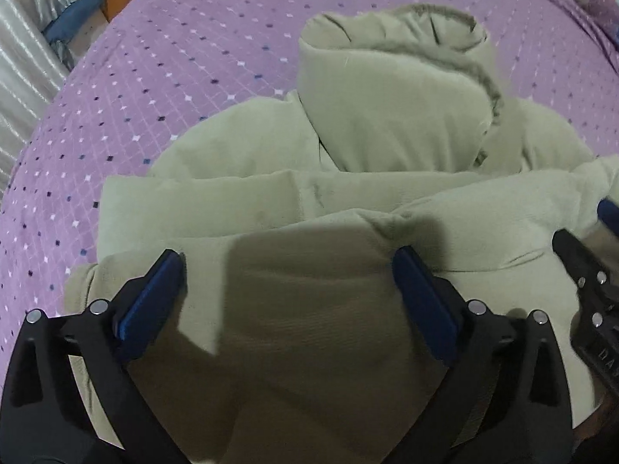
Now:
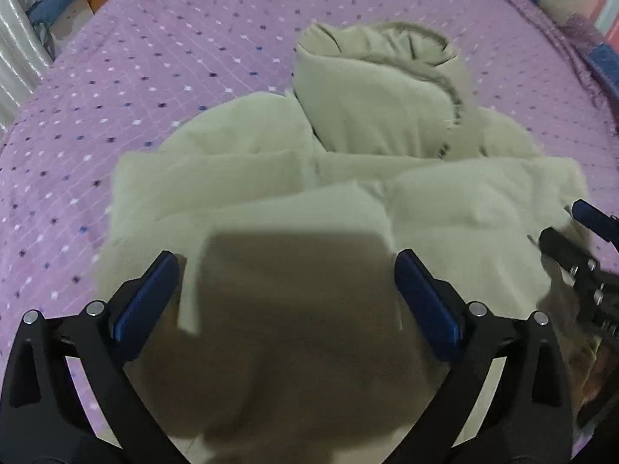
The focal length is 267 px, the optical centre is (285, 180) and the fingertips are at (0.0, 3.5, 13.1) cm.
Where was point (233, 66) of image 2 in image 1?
[236, 69]
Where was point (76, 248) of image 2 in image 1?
[77, 271]
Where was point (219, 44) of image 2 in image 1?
[222, 48]
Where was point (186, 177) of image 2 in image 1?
[168, 203]
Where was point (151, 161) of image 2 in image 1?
[134, 187]
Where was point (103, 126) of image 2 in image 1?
[104, 144]
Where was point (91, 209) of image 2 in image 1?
[92, 231]
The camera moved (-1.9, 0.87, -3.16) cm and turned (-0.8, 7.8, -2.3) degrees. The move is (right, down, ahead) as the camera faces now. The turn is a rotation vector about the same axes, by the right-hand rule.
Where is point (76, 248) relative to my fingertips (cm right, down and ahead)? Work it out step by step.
Match in image 1: (77, 271)
Lens distortion: too large to triangulate
Depth ≈ 18.4 cm
Right of the camera ≈ -19.2 cm
Down from the camera ≈ 6.3 cm
From the fingertips = (right, down, depth) - fingertips = (-19.2, 6.3, 18.4) - (0.0, 3.5, 13.1) = (-19.2, 2.8, 5.3) cm
Is that point where the fingertips would close? no
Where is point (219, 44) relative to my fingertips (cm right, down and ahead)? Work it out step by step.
Match in image 1: (222, 48)
Lens distortion: too large to triangulate
Depth ≈ 27.9 cm
Right of the camera ≈ -7.8 cm
Down from the camera ≈ -16.0 cm
From the fingertips = (right, down, depth) - fingertips = (-7.8, -16.0, 27.9) - (0.0, 3.5, 13.1) = (-7.8, -19.5, 14.8) cm
Is that point where the fingertips would close? no
